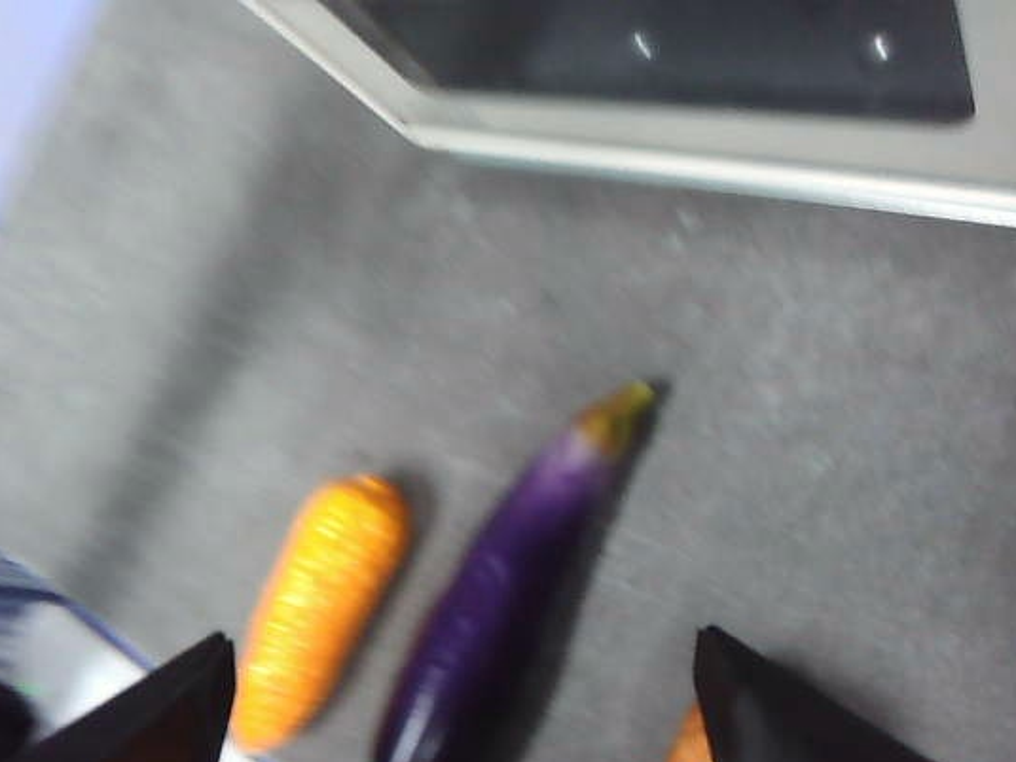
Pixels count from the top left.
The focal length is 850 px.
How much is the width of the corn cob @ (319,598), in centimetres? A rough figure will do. 5 cm.
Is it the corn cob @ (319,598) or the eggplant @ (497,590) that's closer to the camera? The eggplant.
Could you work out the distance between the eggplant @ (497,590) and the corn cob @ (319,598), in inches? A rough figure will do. 4 in.
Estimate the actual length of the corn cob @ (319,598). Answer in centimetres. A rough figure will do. 14 cm.
